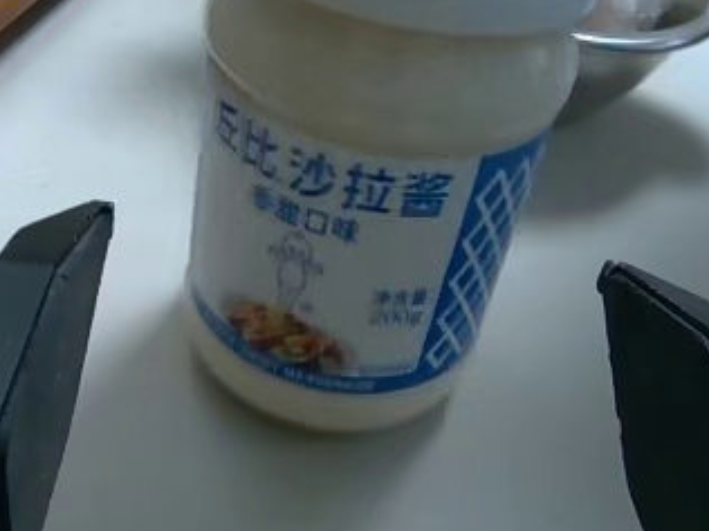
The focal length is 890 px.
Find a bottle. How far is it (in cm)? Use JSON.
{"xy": [378, 99], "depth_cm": 13.9}
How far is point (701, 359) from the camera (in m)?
0.087
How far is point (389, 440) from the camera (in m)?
0.187
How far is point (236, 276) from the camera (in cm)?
16.9
